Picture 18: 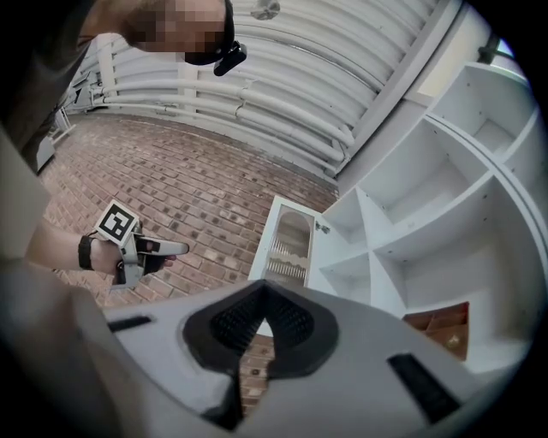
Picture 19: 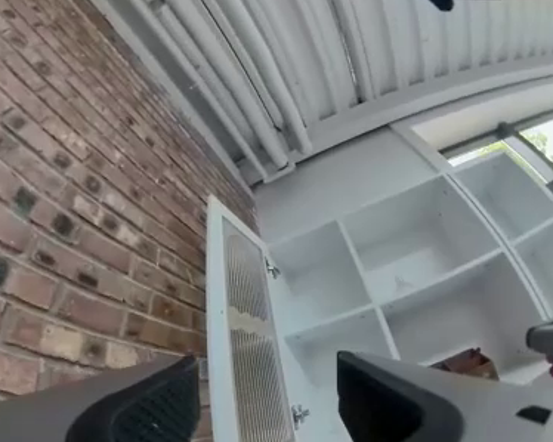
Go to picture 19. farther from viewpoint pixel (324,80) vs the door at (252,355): pixel (324,80)
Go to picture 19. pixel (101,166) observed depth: 41cm
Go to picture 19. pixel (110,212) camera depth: 39cm
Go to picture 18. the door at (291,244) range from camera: 60cm
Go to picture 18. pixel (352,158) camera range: 115cm
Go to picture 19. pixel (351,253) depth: 64cm
